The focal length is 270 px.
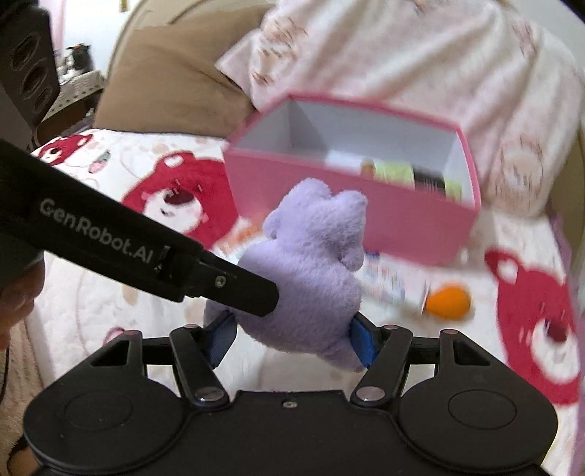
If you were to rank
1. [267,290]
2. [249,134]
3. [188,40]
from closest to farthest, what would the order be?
1. [267,290]
2. [249,134]
3. [188,40]

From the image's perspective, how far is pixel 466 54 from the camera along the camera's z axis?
10.90 inches

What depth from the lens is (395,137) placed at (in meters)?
0.388

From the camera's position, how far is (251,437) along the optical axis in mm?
45

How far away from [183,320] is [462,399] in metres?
0.257

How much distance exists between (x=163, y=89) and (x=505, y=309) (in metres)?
0.755

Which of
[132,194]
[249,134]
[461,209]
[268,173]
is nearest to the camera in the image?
[461,209]

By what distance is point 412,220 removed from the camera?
25.9 cm

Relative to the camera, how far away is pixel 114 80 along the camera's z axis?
1.859 feet

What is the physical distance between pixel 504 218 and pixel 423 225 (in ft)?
0.778

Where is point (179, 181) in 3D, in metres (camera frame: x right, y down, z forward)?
(-0.182, -0.120, 0.414)

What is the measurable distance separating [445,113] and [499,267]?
0.833 feet

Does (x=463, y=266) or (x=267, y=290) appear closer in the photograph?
(x=267, y=290)

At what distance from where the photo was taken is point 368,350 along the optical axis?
0.099 m

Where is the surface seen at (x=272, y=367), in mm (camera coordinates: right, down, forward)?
(-15, 101, 227)

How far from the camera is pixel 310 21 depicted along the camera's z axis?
0.340 m

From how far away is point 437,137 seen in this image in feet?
1.159

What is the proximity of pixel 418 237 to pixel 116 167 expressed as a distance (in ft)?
1.821

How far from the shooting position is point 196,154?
1.530 ft

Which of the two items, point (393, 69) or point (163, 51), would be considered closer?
point (393, 69)

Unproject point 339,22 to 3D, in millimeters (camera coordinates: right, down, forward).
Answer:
(83, -384, 325)

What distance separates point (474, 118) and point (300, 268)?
0.415 metres

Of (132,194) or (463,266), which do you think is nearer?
(463,266)
